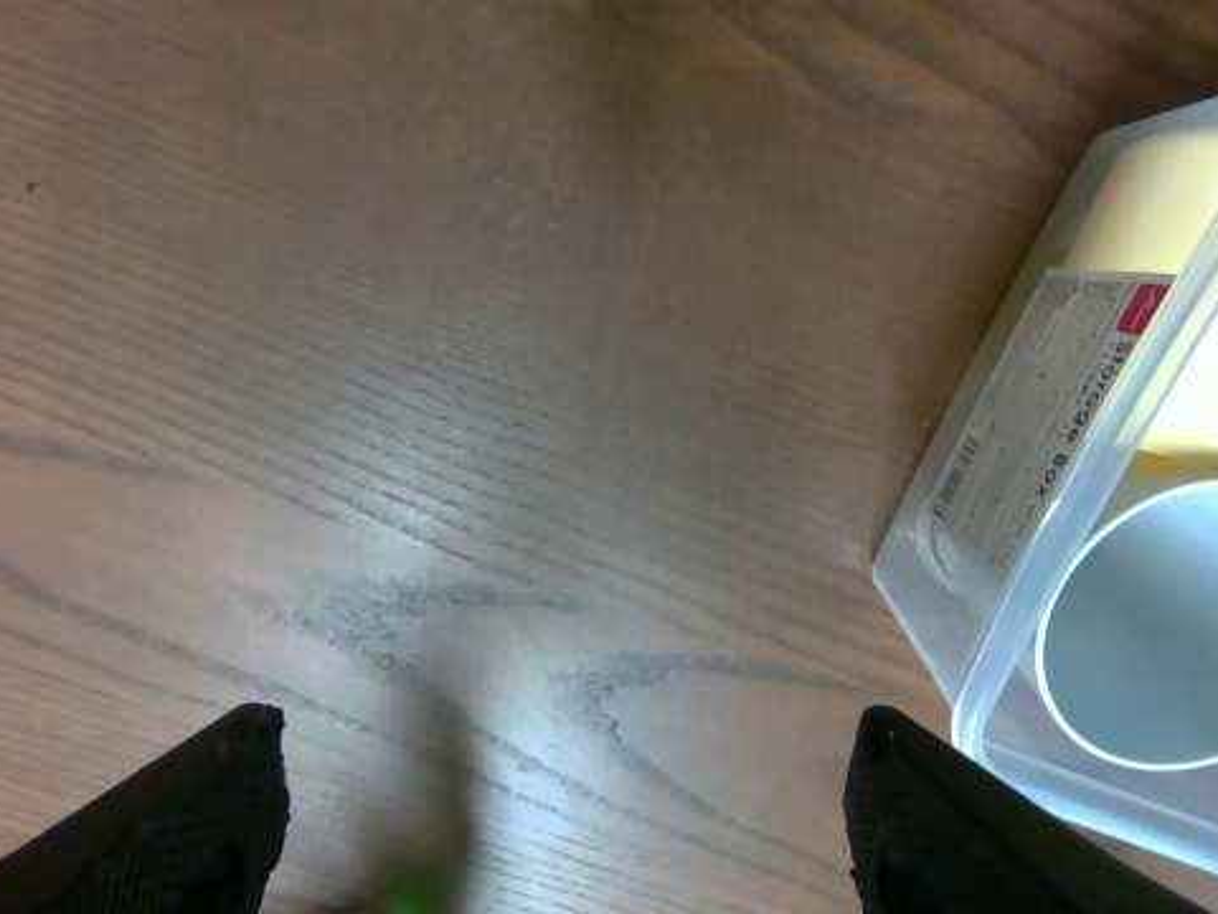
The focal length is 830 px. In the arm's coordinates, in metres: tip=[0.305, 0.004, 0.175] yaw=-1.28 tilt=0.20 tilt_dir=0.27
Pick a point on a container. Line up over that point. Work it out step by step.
Container: at (957, 567)
Going straight down, the gripper lands at: (549, 418)
Error right in the picture ≈ 0.111 m
Error up in the picture ≈ -0.027 m
Picture right, in the arm's axes = (cos(yaw), sin(yaw)) = (cos(-1.28), sin(-1.28)) = (0.287, -0.958)
Picture up, in the arm's axes = (-sin(yaw), cos(yaw)) = (0.958, 0.287)
Move = error right × picture right + error up × picture up = 0.111 × (0.287, -0.958) + (-0.027) × (0.958, 0.287) = (0.006, -0.114) m
Goal = tip + move = (0.305, 0.004) + (0.006, -0.114) = (0.311, -0.110) m
Distance to move = √(0.006² + (-0.114)²) = 0.114 m
Already lined up (within 0.02 m)? 0.114 ≥ 0.02, so no
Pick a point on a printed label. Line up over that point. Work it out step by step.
Printed label: at (1092, 308)
Going straight down, the gripper lands at: (549, 418)
Error right in the picture ≈ 0.138 m
Error up in the picture ≈ 0.043 m
Picture right, in the arm's axes = (cos(yaw), sin(yaw)) = (cos(-1.28), sin(-1.28)) = (0.287, -0.958)
Picture up, in the arm's axes = (-sin(yaw), cos(yaw)) = (0.958, 0.287)
Move = error right × picture right + error up × picture up = 0.138 × (0.287, -0.958) + 0.043 × (0.958, 0.287) = (0.081, -0.120) m
Goal = tip + move = (0.305, 0.004) + (0.081, -0.120) = (0.386, -0.116) m
Distance to move = √(0.081² + (-0.120)²) = 0.145 m
Already lined up (within 0.02 m)? 0.145 ≥ 0.02, so no
